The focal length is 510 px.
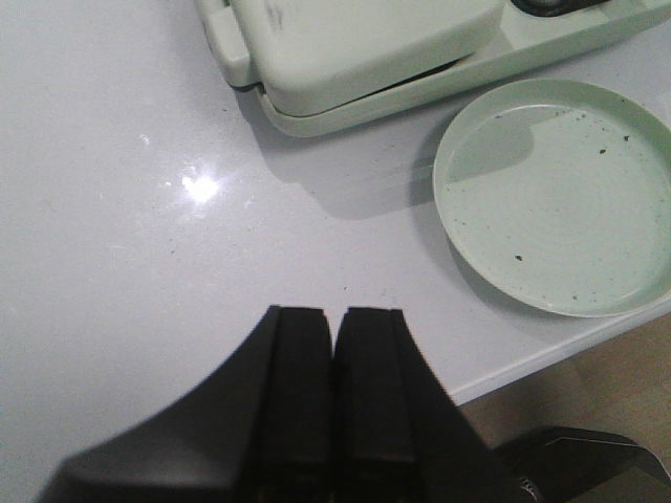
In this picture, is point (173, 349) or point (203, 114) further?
point (203, 114)

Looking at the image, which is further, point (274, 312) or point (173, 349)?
point (173, 349)

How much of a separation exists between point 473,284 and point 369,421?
0.969ft

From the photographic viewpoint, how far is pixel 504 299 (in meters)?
0.353

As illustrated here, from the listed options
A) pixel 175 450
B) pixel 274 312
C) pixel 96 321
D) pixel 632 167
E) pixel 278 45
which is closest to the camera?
pixel 175 450

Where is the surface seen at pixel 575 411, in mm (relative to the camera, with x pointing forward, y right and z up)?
(1116, 514, -394)

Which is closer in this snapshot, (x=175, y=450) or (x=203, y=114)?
(x=175, y=450)

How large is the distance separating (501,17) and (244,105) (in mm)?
204

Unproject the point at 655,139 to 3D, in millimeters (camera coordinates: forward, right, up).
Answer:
(384, 237, 66)

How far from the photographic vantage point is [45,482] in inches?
12.44

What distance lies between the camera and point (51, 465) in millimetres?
320

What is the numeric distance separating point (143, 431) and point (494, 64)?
0.359 m

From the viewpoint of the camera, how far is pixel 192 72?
1.427 feet

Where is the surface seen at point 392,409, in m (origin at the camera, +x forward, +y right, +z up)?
(0.080, 0.009, -0.028)

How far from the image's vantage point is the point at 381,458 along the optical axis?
7.0 centimetres

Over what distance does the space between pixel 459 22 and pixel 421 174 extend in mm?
112

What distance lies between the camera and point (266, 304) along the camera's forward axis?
35.6 cm

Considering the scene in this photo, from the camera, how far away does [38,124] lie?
0.417m

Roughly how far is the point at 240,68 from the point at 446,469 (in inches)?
12.46

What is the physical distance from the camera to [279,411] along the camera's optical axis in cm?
8.1

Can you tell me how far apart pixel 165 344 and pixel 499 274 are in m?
0.232

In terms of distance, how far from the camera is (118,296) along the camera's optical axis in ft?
1.181

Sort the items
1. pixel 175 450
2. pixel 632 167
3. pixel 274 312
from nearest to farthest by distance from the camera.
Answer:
pixel 175 450 → pixel 274 312 → pixel 632 167
